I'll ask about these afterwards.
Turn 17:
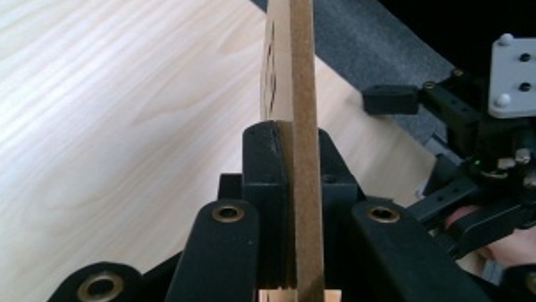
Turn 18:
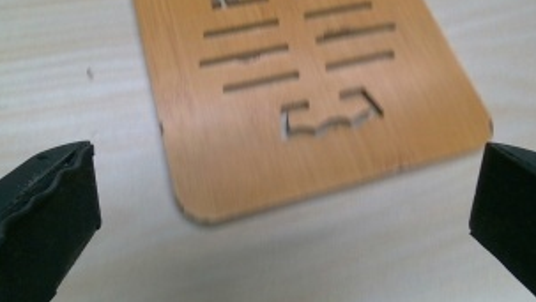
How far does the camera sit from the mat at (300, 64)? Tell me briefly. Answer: Around 176 mm.
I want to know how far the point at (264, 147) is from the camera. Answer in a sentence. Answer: The camera is 160 mm from the point at (264, 147).
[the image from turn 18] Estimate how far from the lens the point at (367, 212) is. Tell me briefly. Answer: 157 mm.
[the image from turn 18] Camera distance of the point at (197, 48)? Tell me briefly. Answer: Somewhere near 175 mm.
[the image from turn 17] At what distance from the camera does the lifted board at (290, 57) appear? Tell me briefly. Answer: Close to 77 mm.
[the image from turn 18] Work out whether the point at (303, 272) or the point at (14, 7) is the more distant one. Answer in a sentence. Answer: It would be the point at (14, 7).
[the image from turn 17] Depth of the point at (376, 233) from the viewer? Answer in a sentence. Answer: I'd estimate 70 mm.
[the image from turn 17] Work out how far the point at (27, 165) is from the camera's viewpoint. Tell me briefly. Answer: About 210 mm.
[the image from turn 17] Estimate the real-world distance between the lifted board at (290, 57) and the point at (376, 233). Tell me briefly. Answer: Close to 38 mm.
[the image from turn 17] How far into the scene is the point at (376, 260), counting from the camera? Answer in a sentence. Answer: It's about 64 mm away.
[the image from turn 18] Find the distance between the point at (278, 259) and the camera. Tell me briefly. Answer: Somewhere near 147 mm.
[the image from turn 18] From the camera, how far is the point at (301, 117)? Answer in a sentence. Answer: I'd estimate 166 mm.
